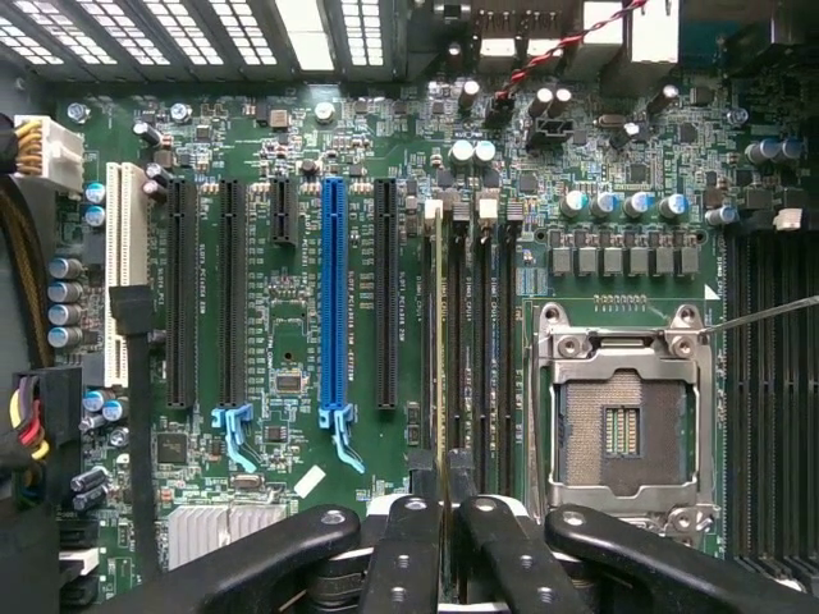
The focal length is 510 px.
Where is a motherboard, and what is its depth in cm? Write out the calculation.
Location: (390, 274)
Endpoints: (58, 349), (722, 317)
Size in pixels = √((722 - 58)² + (349 - 317)²) = 665 px
Real size ≈ 27.5 cm
Distance = focal length · real size / size in pixels = 510 · 27.5 / 665 = 21.1 cm
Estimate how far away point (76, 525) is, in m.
0.20
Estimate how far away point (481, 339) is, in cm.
20.6
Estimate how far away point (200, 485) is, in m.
0.21
